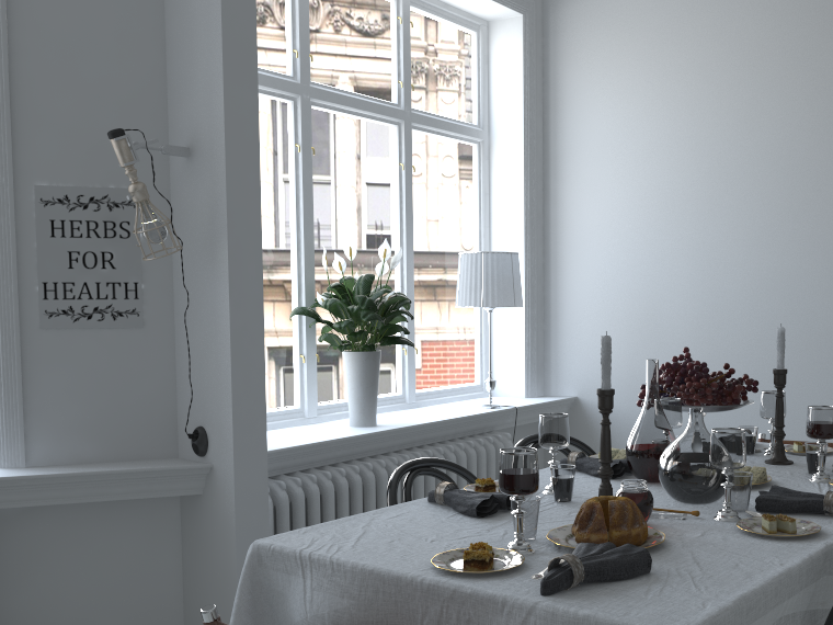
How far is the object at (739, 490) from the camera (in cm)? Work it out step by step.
Edge pixels: (743, 468), (740, 517)
Real size ≈ 12.1 cm
Size in pixels = √((743 − 740)² + (517 − 468)²) = 49 px
Focal length ≈ 970 px
Distance = focal length × real size ÷ size in pixels = 970 × 12.1 ÷ 49 = 239.5 cm
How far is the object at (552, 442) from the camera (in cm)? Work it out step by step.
Edge pixels: (550, 412), (553, 494)
Real size ≈ 22.1 cm
Size in pixels = √((553 − 550)² + (494 − 412)²) = 82 px
Distance = focal length × real size ÷ size in pixels = 970 × 22.1 ÷ 82 = 261.4 cm
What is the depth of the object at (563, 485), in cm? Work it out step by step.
Edge pixels: (563, 462), (563, 502)
Real size ≈ 10.3 cm
Size in pixels = 502 − 462 = 40 px
Distance = focal length × real size ÷ size in pixels = 970 × 10.3 ÷ 40 = 249.8 cm
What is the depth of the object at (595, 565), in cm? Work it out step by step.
Edge pixels: (540, 581), (652, 559)
Real size ≈ 20.9 cm
Size in pixels = √((652 − 540)² + (581 − 559)²) = 114 px
Distance = focal length × real size ÷ size in pixels = 970 × 20.9 ÷ 114 = 177.8 cm
